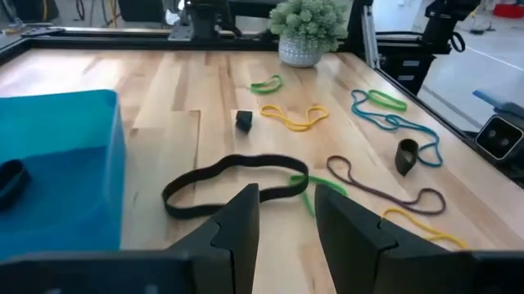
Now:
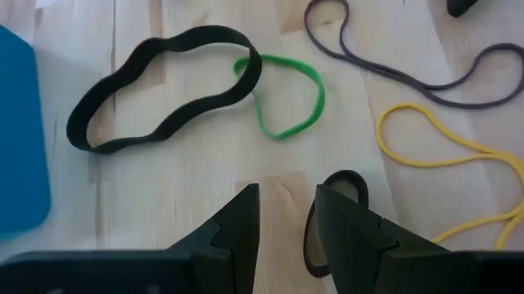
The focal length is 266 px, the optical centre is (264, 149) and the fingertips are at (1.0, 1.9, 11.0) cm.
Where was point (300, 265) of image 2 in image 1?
out of view
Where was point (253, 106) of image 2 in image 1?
[303, 201]
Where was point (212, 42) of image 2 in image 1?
[273, 164]
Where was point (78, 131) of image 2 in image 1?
[165, 197]
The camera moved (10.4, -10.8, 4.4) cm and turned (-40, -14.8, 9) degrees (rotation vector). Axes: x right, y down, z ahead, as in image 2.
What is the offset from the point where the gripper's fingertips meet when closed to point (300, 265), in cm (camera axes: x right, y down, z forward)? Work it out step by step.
In image 1: out of view, so can't triangulate
Depth by eye ≈ 14.5 cm
Right of the camera = (x - centre x) · depth / focal length = (300 - 264) · 14.5 / 266 = 2.0 cm
Down from the camera = (y - centre y) · depth / focal length = (265 - 149) · 14.5 / 266 = 6.3 cm
Offset = (right, down, depth) - fingertips = (2.0, 6.3, 14.5) - (1.0, 1.9, 11.0) = (1.0, 4.4, 3.5) cm
Would closing now pinch that exact spot? no
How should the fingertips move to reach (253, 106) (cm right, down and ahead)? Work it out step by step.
In image 1: (303, 201)
Lens distortion: small
Without the rotation = (303, 201) rotated by (40, 14.8, -9) degrees = (384, -18)
Shift in x = 384 - 253 = 131 px
Pixels from centre = 384 - 264 = 120 px
Depth = (focal length · move right - pixels from centre · move ahead) / shift = (266 · 10.4 - 120 · 4.4) / 131 = (2766.4 - 528) / 131 = 2238.4 / 131 = 17.1 cm
Right of the camera = (x - centre x) · depth / focal length = (253 - 264) · 17.1 / 266 = -0.7 cm
Down from the camera = (y - centre y) · depth / focal length = (106 - 149) · 17.1 / 266 = -2.8 cm
Offset = (right, down, depth) - fingertips = (-0.7, -2.8, 17.1) - (1.0, 1.9, 11.0) = (-1.7, -4.7, 6.1) cm
Would closing now pinch that exact spot? no
